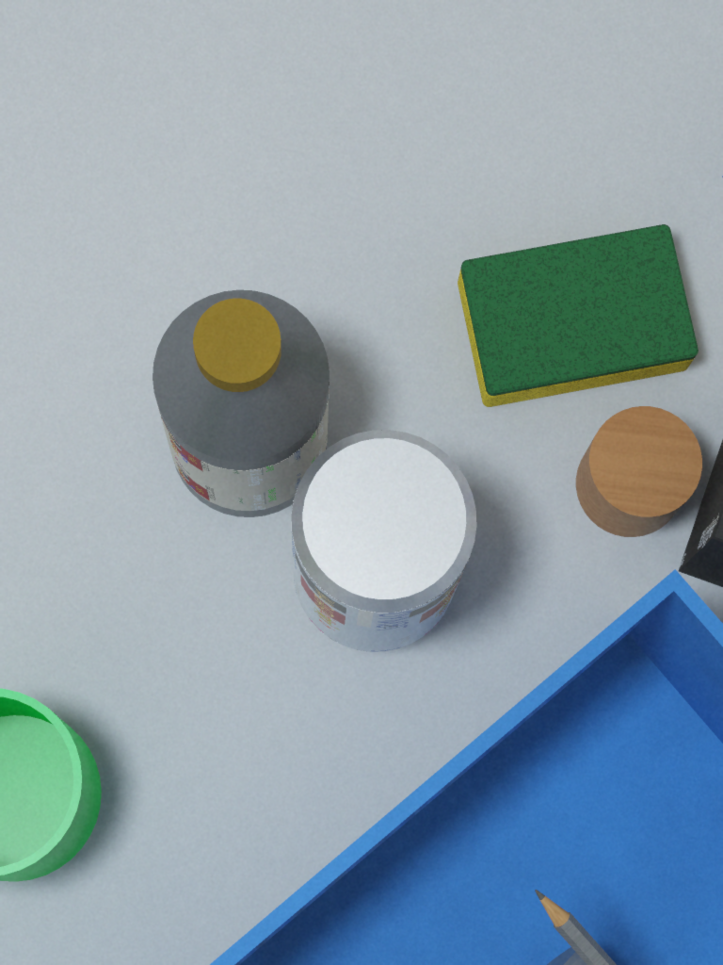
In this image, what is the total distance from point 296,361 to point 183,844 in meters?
0.215

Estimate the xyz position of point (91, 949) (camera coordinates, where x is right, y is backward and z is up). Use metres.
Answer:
(-0.106, -0.887, -0.183)

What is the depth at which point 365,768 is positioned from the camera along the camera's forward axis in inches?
35.54

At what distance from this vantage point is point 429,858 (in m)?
0.893

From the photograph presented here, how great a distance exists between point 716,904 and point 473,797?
0.342 feet

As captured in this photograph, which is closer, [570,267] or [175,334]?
[175,334]

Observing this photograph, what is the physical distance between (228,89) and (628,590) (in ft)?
0.887

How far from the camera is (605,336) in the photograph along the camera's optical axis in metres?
0.912

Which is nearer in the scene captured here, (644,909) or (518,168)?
(644,909)

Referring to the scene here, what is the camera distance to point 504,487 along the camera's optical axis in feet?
3.040

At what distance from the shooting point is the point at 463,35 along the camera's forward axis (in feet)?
3.165

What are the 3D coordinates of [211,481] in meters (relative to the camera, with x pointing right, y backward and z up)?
(-0.057, -0.860, 0.001)

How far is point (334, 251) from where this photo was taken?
37.19 inches

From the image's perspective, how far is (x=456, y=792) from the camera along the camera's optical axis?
899 mm

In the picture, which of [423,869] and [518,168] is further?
[518,168]

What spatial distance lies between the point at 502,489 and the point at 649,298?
0.321 feet

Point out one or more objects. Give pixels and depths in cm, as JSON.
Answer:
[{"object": "bottle", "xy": [243, 400], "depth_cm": 78.9}, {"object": "can", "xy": [380, 538], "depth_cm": 79.7}]

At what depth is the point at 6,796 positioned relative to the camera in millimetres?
893
